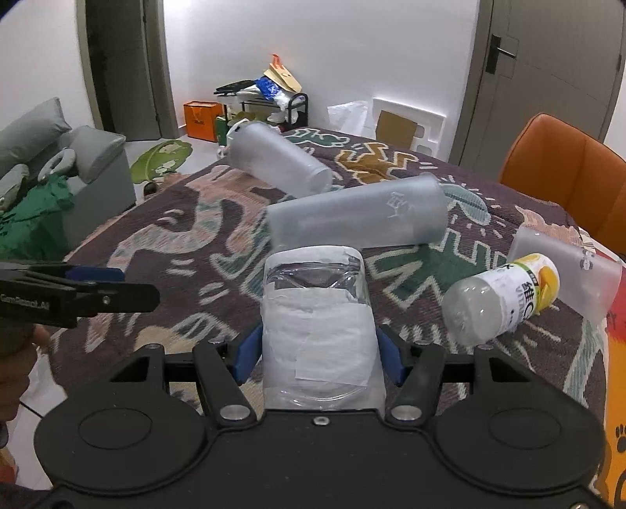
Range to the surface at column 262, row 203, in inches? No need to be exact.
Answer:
15 inches
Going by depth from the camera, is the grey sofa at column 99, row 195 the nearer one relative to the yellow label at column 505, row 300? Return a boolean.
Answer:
false
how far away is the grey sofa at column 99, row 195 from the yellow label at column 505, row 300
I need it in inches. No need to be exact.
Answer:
67 inches
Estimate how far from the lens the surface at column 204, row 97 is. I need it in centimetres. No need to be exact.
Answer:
217 centimetres
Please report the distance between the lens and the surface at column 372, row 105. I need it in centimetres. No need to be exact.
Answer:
159 centimetres
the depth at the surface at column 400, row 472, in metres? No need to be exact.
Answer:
0.04 metres
